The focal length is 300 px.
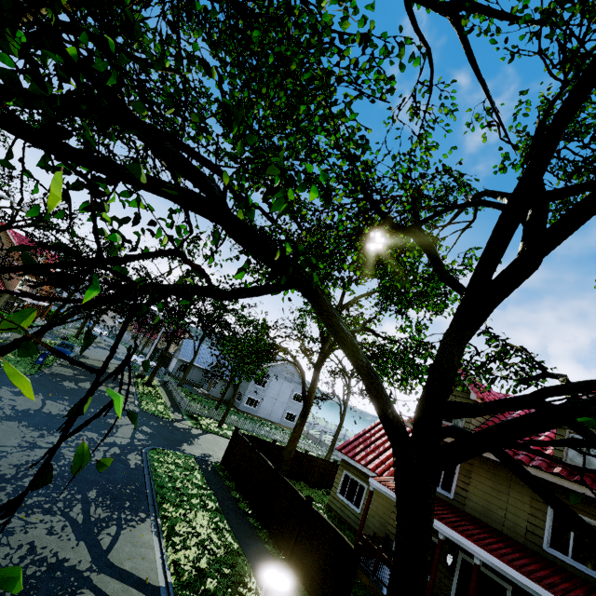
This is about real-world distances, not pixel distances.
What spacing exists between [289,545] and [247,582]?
8.97 ft

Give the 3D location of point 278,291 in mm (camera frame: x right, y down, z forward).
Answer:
(-222, -71, 3473)

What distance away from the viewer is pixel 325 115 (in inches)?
207

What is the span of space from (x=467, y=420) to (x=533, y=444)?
464 inches

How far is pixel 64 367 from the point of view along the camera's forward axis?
2603 cm

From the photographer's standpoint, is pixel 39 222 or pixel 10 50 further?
pixel 39 222

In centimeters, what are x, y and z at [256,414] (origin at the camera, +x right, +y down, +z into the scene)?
(-591, 1668, 4253)

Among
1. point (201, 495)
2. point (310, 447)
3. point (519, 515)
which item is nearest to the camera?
point (519, 515)

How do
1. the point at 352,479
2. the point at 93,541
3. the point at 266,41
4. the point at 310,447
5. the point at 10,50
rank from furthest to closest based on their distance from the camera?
the point at 310,447 > the point at 352,479 > the point at 93,541 > the point at 266,41 > the point at 10,50

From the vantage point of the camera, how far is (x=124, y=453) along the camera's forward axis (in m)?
14.3

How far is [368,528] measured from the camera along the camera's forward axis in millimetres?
15094

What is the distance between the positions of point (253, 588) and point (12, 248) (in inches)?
459

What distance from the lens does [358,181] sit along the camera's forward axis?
6504 millimetres

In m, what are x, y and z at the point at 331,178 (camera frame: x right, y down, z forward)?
(0.87, -3.05, 7.60)

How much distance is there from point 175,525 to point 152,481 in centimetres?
298

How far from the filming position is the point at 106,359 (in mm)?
1543

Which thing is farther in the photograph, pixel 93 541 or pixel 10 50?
pixel 93 541

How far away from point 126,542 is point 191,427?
16200mm

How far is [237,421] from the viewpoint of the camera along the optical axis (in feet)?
101

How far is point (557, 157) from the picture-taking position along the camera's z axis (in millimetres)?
7488

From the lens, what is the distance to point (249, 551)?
34.6 ft

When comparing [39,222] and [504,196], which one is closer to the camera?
[39,222]

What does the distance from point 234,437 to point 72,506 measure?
10.0 metres
